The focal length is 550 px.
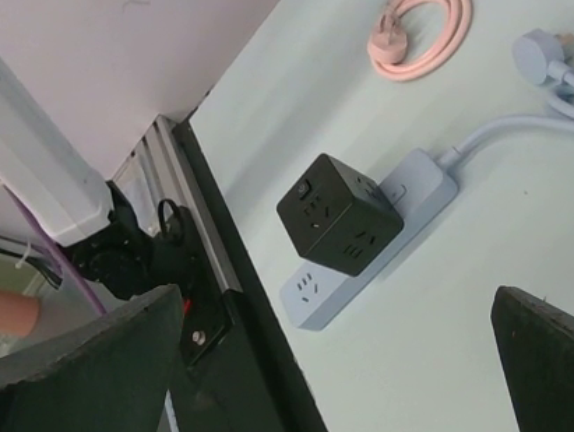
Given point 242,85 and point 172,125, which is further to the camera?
point 172,125

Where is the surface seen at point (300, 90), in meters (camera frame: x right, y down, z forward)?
(0.015, -0.136, 0.602)

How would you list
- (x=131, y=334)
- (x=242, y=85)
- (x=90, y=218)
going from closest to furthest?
(x=131, y=334)
(x=90, y=218)
(x=242, y=85)

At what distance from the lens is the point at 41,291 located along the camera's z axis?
0.923 m

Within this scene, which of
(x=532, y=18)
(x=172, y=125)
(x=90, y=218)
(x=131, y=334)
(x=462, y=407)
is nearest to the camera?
(x=131, y=334)

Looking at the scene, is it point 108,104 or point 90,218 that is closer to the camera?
point 90,218

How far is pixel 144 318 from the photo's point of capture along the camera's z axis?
12.2cm

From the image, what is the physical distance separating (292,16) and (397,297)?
15.78 inches

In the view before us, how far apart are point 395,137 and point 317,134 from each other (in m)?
0.102

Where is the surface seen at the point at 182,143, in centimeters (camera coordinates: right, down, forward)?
(-14.5, -10.0, 78.2)

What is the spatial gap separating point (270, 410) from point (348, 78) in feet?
1.054

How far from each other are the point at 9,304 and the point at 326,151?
610 millimetres

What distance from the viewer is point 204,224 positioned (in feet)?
2.078

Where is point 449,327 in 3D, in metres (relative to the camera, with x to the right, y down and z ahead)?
(0.113, 0.079, 0.377)

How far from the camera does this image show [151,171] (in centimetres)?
78.2

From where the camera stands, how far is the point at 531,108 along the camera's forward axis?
0.386m

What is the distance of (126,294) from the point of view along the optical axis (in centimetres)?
55.2

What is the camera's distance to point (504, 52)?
42.1 centimetres

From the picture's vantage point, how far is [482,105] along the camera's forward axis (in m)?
0.419

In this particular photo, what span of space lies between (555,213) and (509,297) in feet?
0.818

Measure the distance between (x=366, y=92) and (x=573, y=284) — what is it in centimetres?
27.4

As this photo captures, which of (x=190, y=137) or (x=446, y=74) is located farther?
(x=190, y=137)

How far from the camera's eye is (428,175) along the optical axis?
0.399 metres
